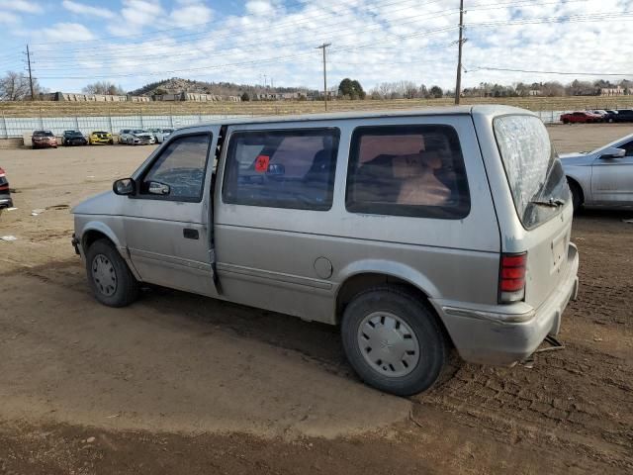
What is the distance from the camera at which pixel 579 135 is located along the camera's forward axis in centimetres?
3462

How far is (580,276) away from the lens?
18.5 ft

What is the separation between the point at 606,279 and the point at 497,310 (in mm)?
3403

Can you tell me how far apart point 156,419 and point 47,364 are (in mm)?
1397

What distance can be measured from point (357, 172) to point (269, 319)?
2020 mm

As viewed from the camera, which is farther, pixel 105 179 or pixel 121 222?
pixel 105 179

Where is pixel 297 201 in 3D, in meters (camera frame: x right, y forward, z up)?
(-0.14, 3.66, 0.27)

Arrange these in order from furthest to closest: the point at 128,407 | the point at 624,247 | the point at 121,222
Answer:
the point at 624,247 → the point at 121,222 → the point at 128,407

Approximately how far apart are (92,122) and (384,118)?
6323 cm

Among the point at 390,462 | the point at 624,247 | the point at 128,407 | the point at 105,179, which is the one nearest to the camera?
the point at 390,462

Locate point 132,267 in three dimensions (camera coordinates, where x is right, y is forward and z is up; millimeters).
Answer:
(-1848, 4980, -302)

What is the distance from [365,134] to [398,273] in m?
0.97

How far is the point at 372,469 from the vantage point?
107 inches

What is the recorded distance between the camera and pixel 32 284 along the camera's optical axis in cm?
611

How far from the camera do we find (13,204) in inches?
487

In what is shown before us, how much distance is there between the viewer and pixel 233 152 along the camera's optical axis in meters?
4.10

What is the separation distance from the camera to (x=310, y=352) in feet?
13.4

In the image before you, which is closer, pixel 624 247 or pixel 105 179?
pixel 624 247

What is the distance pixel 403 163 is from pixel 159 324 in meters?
2.89

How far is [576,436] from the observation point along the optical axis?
9.51ft

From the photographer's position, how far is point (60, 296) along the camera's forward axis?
18.5ft

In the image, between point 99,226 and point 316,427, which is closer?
point 316,427

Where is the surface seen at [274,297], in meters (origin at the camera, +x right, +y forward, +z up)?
(-0.33, 3.92, -0.47)
